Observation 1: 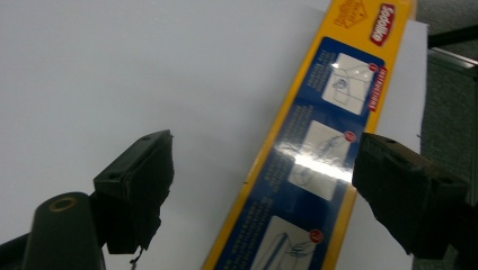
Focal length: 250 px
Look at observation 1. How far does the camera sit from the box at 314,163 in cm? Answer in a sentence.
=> That's 12.8 cm.
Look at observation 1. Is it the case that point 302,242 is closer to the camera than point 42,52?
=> yes
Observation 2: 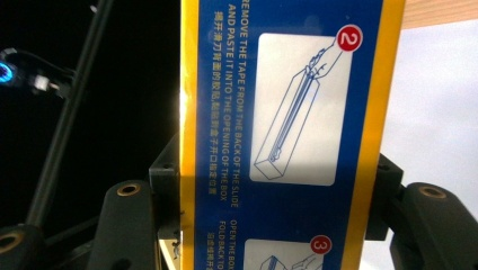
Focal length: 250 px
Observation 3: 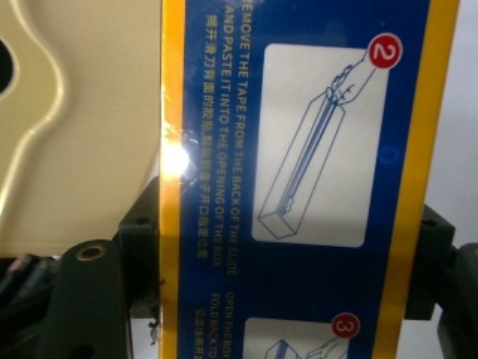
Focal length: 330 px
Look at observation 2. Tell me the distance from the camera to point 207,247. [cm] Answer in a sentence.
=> I'd estimate 7.5 cm.
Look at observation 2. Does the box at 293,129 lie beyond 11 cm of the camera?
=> no
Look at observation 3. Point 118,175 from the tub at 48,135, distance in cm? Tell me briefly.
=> Approximately 9.4 cm.
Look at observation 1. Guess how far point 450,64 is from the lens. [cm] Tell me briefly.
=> Around 110.3 cm.
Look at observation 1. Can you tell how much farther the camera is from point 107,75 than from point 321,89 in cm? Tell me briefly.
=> Close to 5.2 cm.
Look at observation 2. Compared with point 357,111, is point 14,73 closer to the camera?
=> no
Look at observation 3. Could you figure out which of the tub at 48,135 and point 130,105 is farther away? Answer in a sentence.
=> My answer is point 130,105.
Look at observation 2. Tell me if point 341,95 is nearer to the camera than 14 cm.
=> yes
